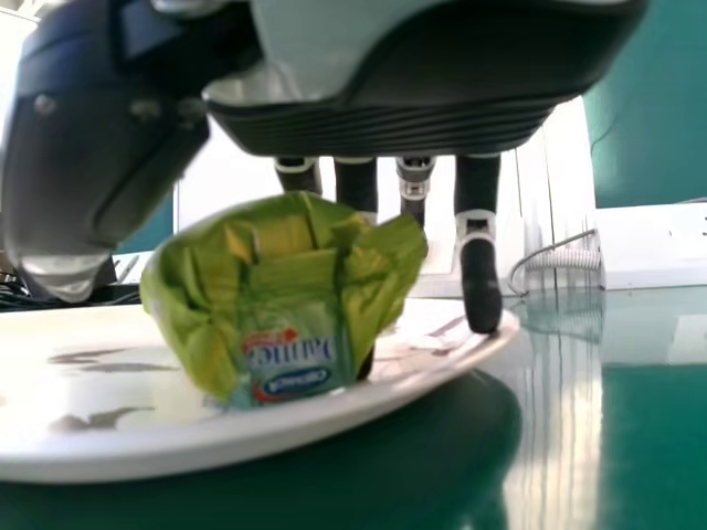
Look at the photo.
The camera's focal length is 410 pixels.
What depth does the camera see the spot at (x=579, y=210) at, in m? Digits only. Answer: 0.501
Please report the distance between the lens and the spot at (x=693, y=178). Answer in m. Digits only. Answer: 0.430
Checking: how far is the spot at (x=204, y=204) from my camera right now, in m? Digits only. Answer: 0.769
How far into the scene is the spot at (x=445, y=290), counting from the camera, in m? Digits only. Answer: 0.475
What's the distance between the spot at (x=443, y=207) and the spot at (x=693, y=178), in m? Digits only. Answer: 0.338
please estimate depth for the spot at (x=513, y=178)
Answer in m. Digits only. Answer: 0.540
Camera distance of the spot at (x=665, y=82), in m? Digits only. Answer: 0.441
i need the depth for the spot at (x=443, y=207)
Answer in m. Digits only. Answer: 0.569
